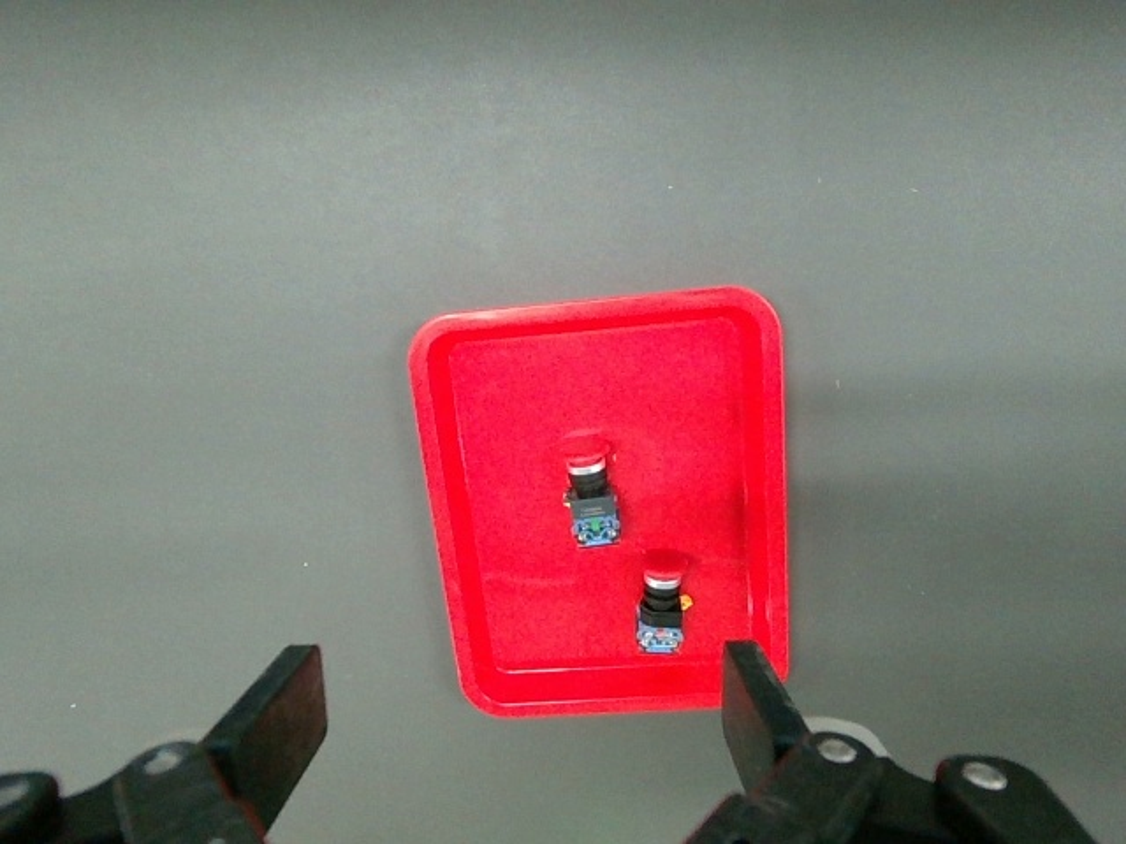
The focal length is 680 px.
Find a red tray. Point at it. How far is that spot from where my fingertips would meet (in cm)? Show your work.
Where the fingertips would meet: at (525, 687), depth: about 16.4 cm
Red tray: at (665, 377), depth: about 51.3 cm
Forward = object depth - fingertip depth = 51.3 - 16.4 = 34.9 cm
Right of the fingertips: about 8.3 cm
Down from the fingertips: about -10.2 cm
Total distance = sqrt(forward^2 + right^2 + down^2) = sqrt(34.9^2 + 8.3^2 + (-10.2)^2) = 37.3 cm
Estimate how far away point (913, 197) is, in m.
0.47
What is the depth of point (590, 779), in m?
0.61
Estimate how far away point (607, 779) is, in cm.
60.7
